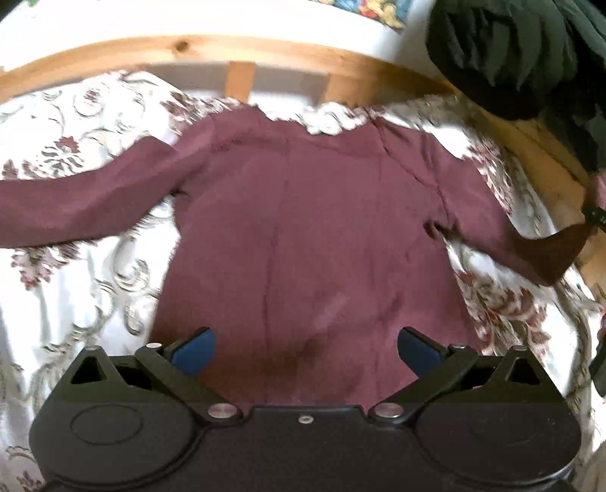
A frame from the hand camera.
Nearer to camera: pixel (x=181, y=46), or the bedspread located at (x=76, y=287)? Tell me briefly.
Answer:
the bedspread located at (x=76, y=287)
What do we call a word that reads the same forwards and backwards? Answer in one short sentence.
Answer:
It is called a palindrome.
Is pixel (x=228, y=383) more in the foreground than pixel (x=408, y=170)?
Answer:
yes
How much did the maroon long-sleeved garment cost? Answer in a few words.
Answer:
Can't tell from the photo
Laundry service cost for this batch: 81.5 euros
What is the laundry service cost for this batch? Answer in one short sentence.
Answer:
The laundry service cost for this batch is 81.5 euros.
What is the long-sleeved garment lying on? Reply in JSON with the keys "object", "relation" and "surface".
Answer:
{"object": "long-sleeved garment", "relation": "on", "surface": "white floral-patterned fabric"}
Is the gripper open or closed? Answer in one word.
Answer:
Open
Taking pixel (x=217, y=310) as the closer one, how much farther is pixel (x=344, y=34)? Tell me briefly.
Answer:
Something like 20.5 cm.
